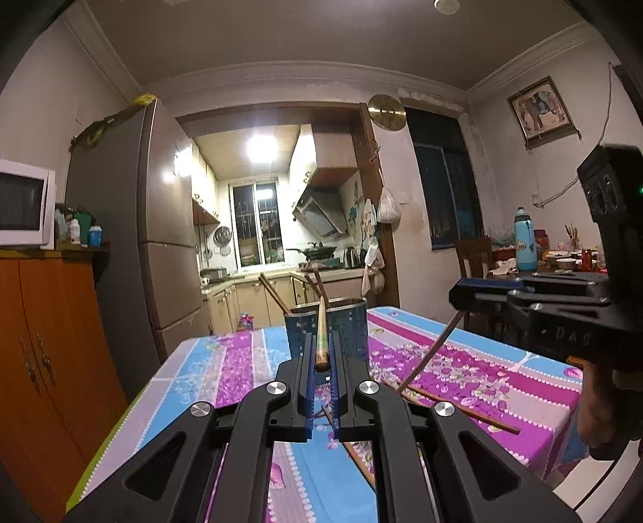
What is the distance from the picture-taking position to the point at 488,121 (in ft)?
5.667

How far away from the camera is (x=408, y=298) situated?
1.761 metres

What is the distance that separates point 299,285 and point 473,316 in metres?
1.798

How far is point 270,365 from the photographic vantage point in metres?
0.523

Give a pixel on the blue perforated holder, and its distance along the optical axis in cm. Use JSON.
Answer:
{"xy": [346, 328], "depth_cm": 41.4}

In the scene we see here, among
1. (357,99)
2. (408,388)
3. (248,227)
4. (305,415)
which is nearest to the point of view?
(305,415)

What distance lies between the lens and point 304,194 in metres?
2.594

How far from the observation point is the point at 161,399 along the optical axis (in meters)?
0.363

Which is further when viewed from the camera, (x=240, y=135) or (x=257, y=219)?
(x=257, y=219)

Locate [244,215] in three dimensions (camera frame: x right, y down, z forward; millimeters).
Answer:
(-1194, -925, 3694)

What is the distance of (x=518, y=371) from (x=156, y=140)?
142.2cm

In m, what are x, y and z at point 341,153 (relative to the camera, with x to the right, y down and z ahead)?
(0.179, -1.017, 1.908)

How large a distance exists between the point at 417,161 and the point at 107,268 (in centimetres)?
222.1

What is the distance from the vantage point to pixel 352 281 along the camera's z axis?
1952mm

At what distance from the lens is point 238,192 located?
3.638m

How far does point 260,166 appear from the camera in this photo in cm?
325.6

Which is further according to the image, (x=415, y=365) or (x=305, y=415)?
(x=415, y=365)

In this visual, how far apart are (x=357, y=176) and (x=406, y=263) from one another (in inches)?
35.78
